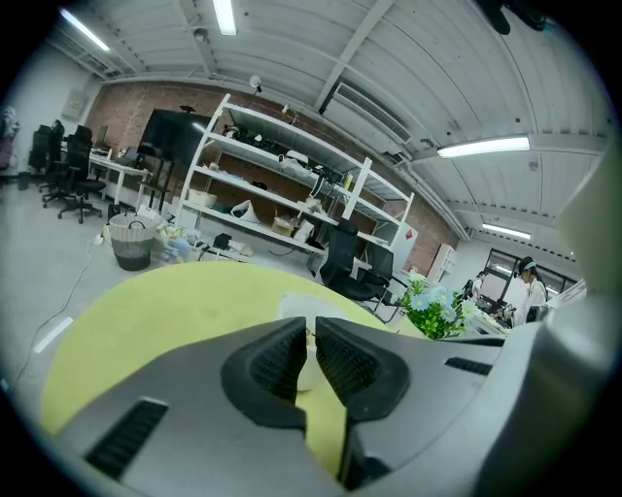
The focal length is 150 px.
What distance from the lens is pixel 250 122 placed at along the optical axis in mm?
1628

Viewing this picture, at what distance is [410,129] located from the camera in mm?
1866

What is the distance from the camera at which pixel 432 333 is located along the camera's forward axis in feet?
0.69

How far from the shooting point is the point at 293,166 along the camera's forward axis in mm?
1655

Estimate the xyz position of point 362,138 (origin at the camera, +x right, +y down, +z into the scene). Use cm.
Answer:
(98.4, -204.5, 231.1)

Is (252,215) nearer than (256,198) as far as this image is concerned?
Yes

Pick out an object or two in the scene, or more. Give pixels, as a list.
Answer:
- cup (291, 307)

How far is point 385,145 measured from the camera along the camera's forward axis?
220.8cm

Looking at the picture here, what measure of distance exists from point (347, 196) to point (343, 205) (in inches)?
24.65

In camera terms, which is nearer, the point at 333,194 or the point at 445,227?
the point at 333,194

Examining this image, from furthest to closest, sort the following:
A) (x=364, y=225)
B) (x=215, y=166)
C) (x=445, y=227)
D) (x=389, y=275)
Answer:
1. (x=445, y=227)
2. (x=364, y=225)
3. (x=389, y=275)
4. (x=215, y=166)

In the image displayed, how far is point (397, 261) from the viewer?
2.66 m

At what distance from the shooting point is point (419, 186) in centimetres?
283.9

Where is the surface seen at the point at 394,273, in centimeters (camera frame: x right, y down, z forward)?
(170.8, 54.5, 275.0)

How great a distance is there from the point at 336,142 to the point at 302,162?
1230mm

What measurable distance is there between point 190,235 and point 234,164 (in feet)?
4.44

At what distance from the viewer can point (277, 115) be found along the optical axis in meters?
2.03

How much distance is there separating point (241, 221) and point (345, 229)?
133.7cm
